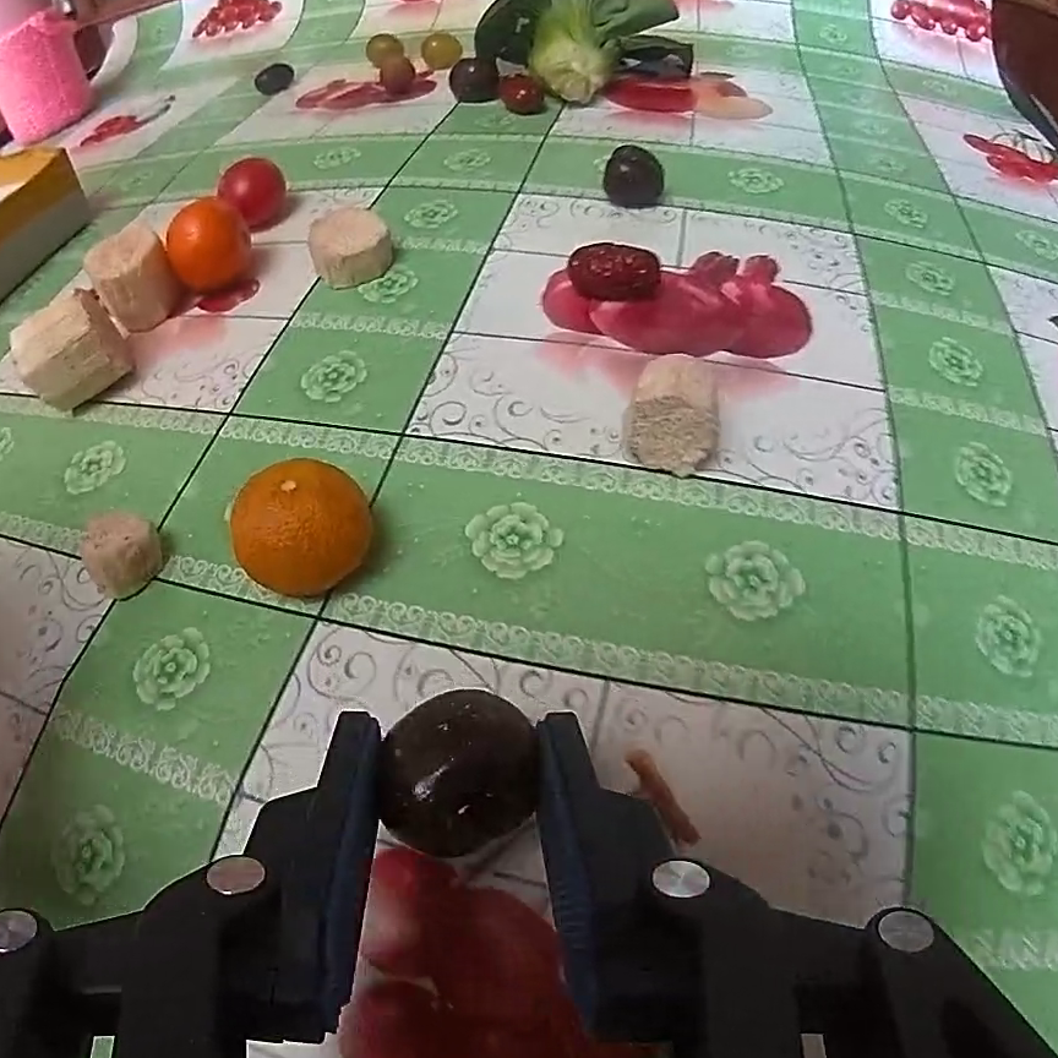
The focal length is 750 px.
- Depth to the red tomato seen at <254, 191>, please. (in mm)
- 277mm
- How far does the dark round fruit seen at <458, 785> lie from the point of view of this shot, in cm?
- 10.7cm
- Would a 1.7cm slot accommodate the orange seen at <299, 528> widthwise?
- no
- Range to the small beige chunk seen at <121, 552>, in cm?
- 17.6cm
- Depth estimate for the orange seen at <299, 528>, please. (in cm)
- 15.9cm
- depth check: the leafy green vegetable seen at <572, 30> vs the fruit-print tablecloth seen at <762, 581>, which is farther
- the leafy green vegetable
